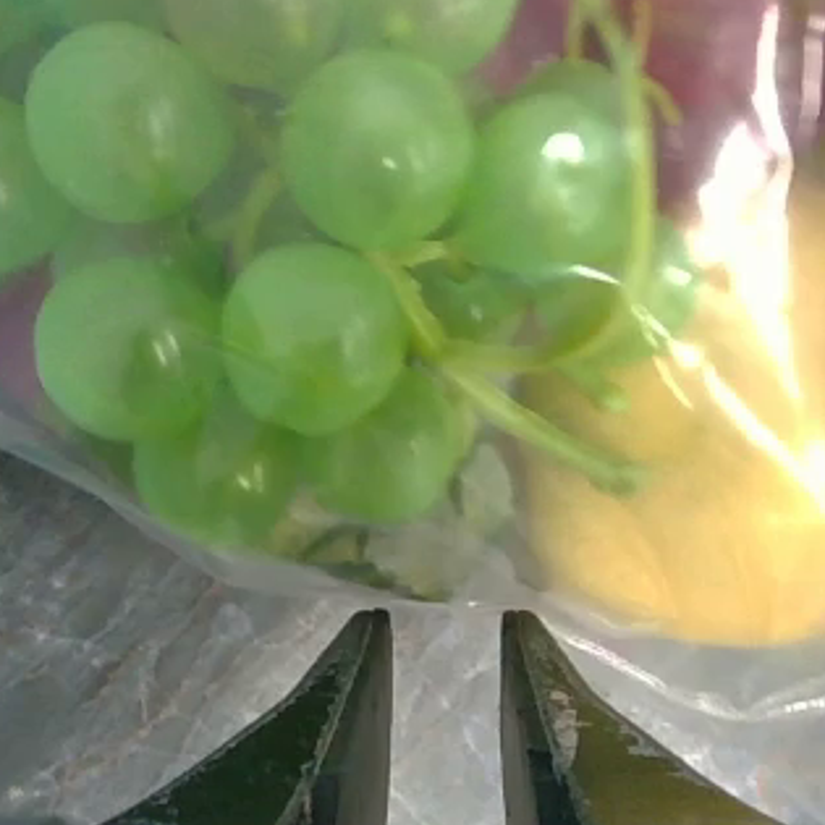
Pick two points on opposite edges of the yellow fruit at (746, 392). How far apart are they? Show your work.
Real size ≈ 5.3 cm
Opposite edges: (704, 639), (779, 206)
Size in the image = sqrt((779 - 704)^2 + (639 - 206)^2) = 439 px
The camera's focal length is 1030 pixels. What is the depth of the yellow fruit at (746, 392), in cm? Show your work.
Depth = focal length * real size / size in the image = 1030 * 5.3 / 439 = 12.4 cm
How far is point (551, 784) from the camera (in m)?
0.087
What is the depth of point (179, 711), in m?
0.165
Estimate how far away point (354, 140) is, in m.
0.089
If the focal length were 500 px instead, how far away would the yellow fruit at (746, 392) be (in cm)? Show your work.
Depth = focal length * real size / size in the image = 500 * 5.3 / 439 = 6.0 cm
